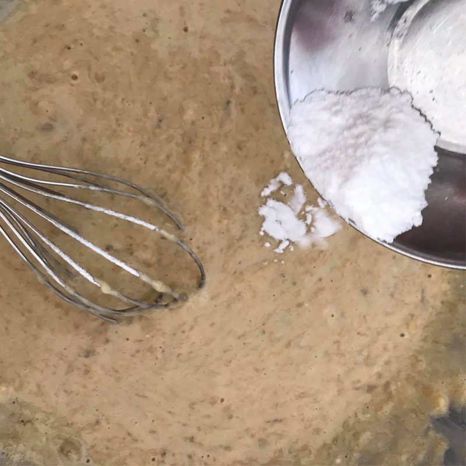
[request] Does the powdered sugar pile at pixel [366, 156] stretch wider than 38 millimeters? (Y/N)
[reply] Y.
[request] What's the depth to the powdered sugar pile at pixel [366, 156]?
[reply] Approximately 0.223 meters.
